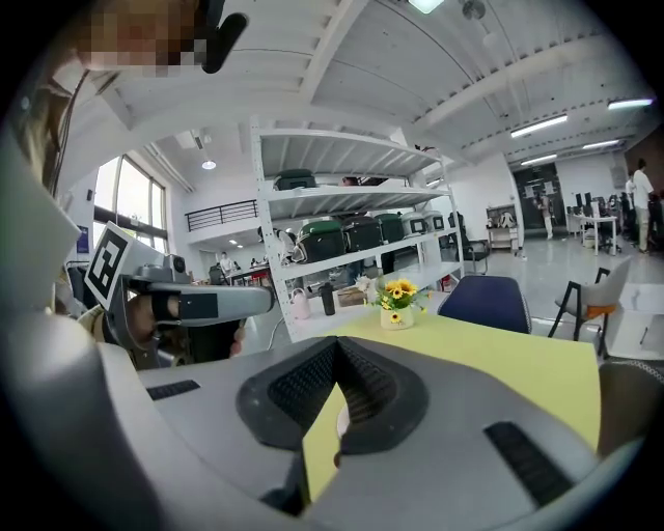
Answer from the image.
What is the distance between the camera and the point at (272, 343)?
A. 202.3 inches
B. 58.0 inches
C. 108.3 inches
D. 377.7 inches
B. 58.0 inches
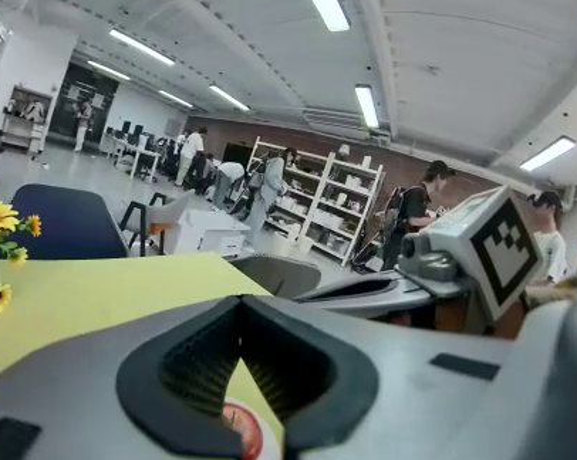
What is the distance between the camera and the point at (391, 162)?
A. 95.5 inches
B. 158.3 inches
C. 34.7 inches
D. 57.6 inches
B. 158.3 inches
